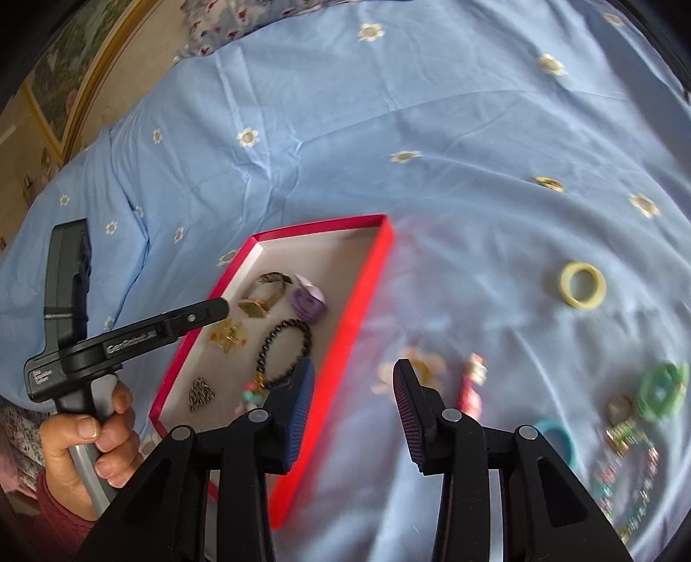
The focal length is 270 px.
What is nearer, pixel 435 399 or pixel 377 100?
pixel 435 399

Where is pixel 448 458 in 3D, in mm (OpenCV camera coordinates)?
(29, 47, 64)

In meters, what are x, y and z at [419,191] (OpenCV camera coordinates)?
(0.078, -0.120, 0.280)

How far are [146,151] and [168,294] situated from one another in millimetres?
481

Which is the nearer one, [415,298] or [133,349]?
[133,349]

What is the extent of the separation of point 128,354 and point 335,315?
0.550 ft

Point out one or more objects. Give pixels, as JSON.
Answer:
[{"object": "bead necklace", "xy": [626, 475]}, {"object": "teal ring", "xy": [559, 440]}, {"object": "pale yellow ring", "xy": [580, 285]}, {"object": "green ring", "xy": [660, 391]}]

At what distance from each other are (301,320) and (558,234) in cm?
24.9

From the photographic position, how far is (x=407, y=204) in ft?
0.89

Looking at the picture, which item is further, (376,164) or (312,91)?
(312,91)

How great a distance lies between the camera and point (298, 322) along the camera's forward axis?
24.3cm

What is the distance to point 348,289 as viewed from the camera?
245 mm

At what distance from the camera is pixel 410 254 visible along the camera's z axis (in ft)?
0.79

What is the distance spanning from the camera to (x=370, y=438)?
0.15m

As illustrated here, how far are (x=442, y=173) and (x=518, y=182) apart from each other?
9.4 cm

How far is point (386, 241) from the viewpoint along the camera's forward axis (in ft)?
0.80

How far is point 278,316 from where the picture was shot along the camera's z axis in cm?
26.5

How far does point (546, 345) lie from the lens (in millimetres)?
141
